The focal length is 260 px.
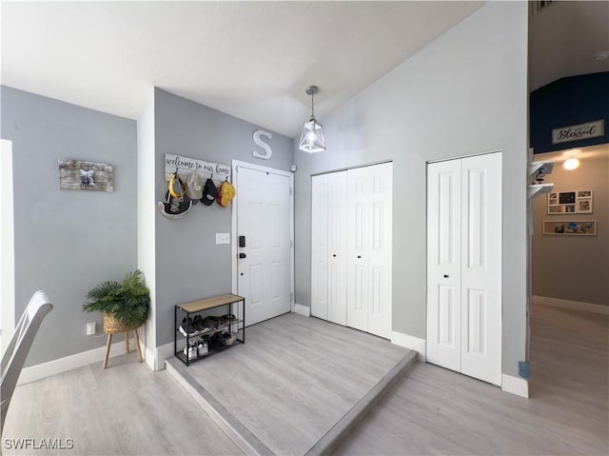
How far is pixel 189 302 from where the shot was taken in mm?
2768

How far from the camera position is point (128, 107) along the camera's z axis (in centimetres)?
276

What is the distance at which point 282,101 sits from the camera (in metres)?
3.10

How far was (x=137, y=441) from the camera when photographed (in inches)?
67.1

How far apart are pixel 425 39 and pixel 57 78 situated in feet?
11.4

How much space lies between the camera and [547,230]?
4707 mm

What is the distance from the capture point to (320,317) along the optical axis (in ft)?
12.3

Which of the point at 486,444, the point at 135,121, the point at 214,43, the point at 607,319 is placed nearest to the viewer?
the point at 486,444

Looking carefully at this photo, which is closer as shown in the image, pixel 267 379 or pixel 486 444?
pixel 486 444

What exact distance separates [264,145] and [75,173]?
82.5 inches

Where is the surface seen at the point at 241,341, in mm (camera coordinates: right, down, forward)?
(-739, 1323, 2980)

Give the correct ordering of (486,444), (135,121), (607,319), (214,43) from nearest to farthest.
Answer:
(486,444), (214,43), (135,121), (607,319)

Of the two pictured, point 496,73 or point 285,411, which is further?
point 496,73

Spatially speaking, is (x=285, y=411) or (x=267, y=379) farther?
(x=267, y=379)

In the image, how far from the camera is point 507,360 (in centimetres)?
222

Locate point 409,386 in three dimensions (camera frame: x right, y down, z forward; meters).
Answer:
(0.95, 1.44, 2.31)

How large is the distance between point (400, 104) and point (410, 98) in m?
0.12

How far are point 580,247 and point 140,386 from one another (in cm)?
660

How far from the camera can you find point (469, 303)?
2453 mm

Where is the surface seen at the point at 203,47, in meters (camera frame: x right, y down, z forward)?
(-0.85, -1.52, 2.15)

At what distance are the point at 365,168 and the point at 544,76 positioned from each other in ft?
9.41

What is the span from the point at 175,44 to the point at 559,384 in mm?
4456

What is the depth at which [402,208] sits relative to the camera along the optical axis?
2.86m
